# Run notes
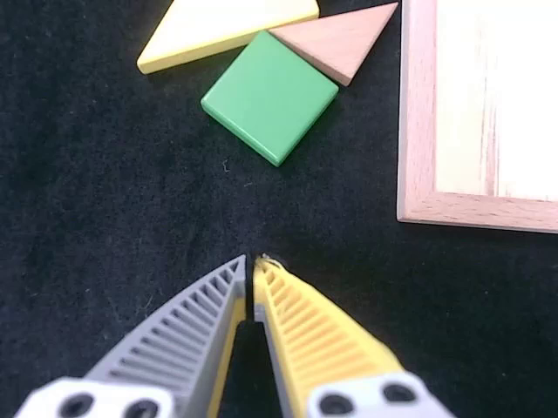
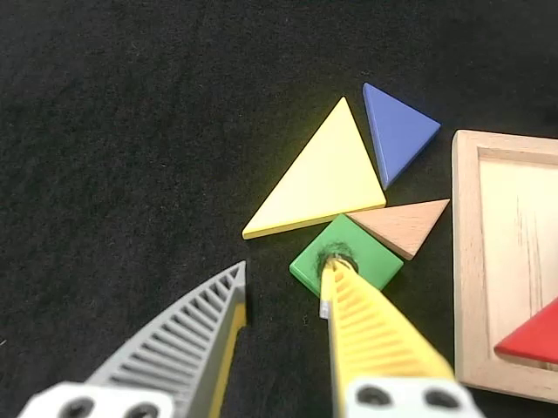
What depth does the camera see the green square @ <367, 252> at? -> The depth is 16.9cm.
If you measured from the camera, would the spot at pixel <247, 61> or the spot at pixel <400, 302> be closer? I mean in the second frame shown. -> The spot at pixel <400, 302>, it seems.
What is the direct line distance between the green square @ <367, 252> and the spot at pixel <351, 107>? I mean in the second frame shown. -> I get 8.8cm.
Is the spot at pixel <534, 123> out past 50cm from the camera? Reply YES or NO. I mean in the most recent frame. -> NO
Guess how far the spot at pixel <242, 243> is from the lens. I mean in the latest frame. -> Depth: 18.3cm.
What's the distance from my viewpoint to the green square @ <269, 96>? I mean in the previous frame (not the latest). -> It's roughly 13.6cm from the lens.
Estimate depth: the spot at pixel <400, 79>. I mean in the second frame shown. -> Roughly 22.6cm from the viewpoint.
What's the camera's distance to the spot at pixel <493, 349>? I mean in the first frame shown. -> About 13.4cm.
